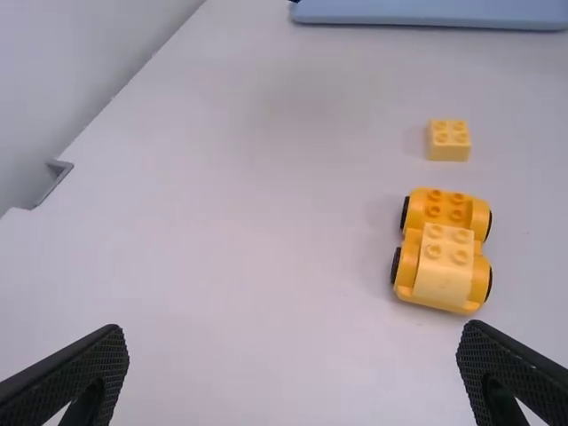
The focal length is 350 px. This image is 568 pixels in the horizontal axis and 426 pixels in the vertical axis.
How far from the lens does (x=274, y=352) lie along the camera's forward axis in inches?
9.21

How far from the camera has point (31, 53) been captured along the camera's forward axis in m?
0.369

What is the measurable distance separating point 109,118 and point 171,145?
0.367 ft

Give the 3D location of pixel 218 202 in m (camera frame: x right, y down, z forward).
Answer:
(-0.067, -0.012, 0.319)

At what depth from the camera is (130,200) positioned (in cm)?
33.5

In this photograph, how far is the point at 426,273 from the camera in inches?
8.51

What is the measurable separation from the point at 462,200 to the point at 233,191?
19.5cm

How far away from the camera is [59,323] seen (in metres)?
0.265

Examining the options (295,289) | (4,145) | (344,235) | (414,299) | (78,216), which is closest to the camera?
(414,299)

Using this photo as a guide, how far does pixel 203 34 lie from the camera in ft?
1.721

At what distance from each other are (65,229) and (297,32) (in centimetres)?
39.3

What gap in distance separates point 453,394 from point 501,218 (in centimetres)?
14.4

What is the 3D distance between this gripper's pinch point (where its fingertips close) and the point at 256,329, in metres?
0.159

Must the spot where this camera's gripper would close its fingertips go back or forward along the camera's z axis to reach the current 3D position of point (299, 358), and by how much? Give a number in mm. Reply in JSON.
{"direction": "forward", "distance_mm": 135}

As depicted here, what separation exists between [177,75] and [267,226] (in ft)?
0.949

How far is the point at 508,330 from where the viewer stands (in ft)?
0.738

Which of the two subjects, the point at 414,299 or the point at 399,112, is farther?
the point at 399,112

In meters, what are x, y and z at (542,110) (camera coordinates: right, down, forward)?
(0.250, -0.105, 0.342)

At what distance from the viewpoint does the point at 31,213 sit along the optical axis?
341 mm

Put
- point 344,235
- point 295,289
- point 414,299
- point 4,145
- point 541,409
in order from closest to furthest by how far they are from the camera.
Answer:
point 541,409 → point 414,299 → point 295,289 → point 344,235 → point 4,145

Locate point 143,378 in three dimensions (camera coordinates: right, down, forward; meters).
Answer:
(-0.101, 0.110, 0.234)

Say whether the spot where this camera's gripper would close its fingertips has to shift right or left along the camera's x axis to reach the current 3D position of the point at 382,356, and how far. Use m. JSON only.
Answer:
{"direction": "right", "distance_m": 0.059}

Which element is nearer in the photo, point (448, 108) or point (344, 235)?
point (344, 235)

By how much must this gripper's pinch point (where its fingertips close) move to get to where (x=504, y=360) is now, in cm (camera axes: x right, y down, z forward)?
(4.6, -0.3, -2.0)

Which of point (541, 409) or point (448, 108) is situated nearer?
point (541, 409)

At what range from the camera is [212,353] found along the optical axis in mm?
238

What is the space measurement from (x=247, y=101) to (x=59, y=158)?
0.734 feet
